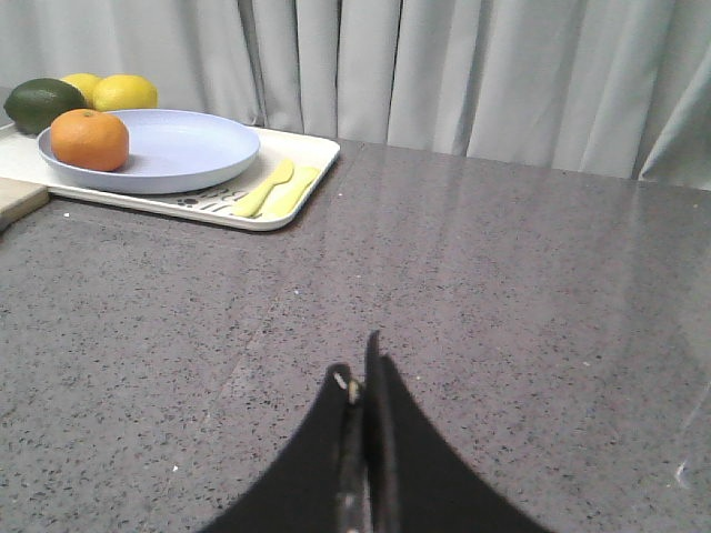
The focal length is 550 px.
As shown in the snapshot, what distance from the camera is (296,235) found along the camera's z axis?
19.72 inches

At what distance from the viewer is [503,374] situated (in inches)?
14.16

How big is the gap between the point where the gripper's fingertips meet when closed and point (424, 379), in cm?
24.1

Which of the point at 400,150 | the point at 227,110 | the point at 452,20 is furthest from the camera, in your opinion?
the point at 227,110

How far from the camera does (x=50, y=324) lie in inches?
14.17

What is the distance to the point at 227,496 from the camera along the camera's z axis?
0.26m

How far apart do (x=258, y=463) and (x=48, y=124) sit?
0.53m

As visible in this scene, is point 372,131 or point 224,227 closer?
point 224,227

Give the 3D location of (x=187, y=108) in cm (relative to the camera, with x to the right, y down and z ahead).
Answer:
(-24.0, -21.2, 80.1)

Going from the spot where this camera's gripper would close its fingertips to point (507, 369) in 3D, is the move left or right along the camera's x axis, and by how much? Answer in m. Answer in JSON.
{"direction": "right", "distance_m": 0.100}

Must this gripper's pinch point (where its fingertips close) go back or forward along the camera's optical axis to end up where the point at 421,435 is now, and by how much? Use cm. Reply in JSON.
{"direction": "back", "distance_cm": 3.4}

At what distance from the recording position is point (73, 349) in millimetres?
342

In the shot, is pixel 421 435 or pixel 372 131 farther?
pixel 372 131

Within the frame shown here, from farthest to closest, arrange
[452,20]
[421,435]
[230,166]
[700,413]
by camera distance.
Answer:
[452,20] > [230,166] > [700,413] > [421,435]

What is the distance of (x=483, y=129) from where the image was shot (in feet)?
2.39

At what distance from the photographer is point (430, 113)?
74.3 centimetres

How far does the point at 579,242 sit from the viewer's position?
546 mm

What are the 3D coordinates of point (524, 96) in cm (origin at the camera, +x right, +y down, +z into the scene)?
(22.1, -20.2, 70.3)

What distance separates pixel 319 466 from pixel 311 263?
387mm

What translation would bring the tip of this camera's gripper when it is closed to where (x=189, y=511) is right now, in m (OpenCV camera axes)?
(-0.078, 0.087, 0.138)

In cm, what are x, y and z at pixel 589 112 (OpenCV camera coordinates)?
(30.2, -17.9, 70.1)

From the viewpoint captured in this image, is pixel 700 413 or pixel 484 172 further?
pixel 484 172

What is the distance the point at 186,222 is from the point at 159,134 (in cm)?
24.0

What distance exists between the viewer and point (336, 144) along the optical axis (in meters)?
0.69

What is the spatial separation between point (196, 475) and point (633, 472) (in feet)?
0.76

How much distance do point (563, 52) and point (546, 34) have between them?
0.03 meters

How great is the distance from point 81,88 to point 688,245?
2.341 ft
